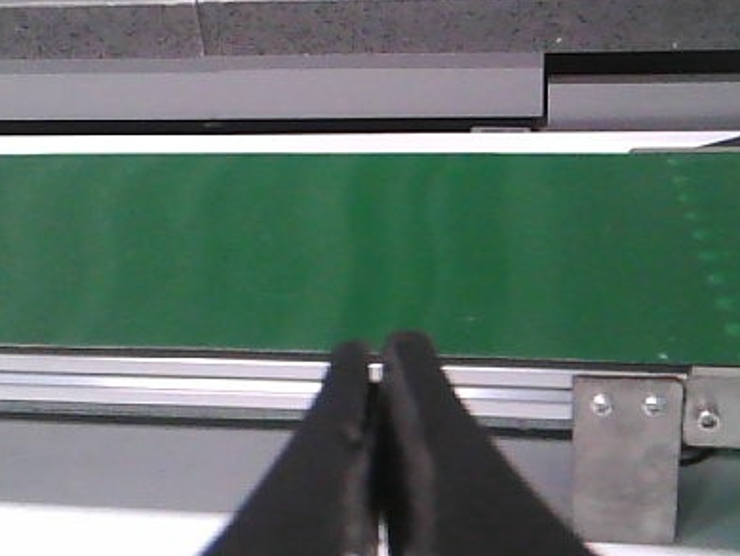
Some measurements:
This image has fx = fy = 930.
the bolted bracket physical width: 0.034 m
